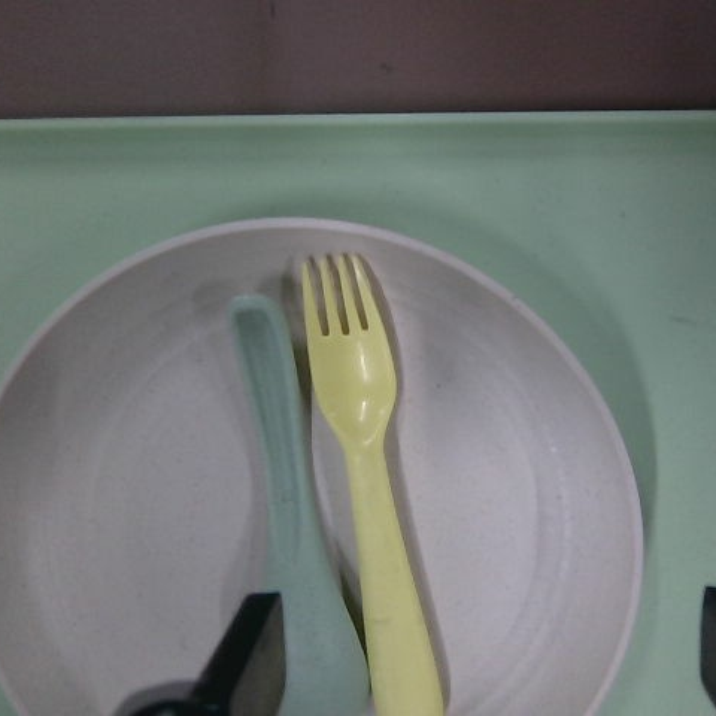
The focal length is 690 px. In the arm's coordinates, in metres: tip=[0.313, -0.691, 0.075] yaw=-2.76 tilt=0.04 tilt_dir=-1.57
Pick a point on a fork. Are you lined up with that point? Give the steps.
Fork: at (349, 351)
Where the gripper would land: (470, 520)
Gap right in the picture ~ -0.036 m
Gap up in the picture ~ 0.058 m
Picture right, in the arm's axes = (cos(yaw), sin(yaw)) = (cos(-2.76), sin(-2.76)) = (-0.928, -0.372)
Picture up, in the arm's axes = (-sin(yaw), cos(yaw)) = (0.372, -0.928)
Move = gap right * picture right + gap up * picture up = -0.036 * (-0.928, -0.372) + 0.058 * (0.372, -0.928) = (0.055, -0.040) m
Target = tip + move = (0.313, -0.691) + (0.055, -0.040) = (0.368, -0.731) m
Length of the move = sqrt(0.055**2 + (-0.040)**2) = 0.068 m
Lined up (within 0.02 m)? 0.068 >= 0.02, so no
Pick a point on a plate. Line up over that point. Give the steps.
Plate: at (114, 536)
Where the gripper would land: (470, 520)
Gap right in the picture ~ -0.114 m
Gap up in the picture ~ 0.000 m
Picture right, in the arm's axes = (cos(yaw), sin(yaw)) = (cos(-2.76), sin(-2.76)) = (-0.928, -0.372)
Picture up, in the arm's axes = (-sin(yaw), cos(yaw)) = (0.372, -0.928)
Move = gap right * picture right + gap up * picture up = -0.114 * (-0.928, -0.372) + 0.000 * (0.372, -0.928) = (0.106, 0.042) m
Target = tip + move = (0.313, -0.691) + (0.106, 0.042) = (0.419, -0.649) m
Length of the move = sqrt(0.106**2 + 0.042**2) = 0.114 m
Already lined up (within 0.02 m)? 0.114 >= 0.02, so no
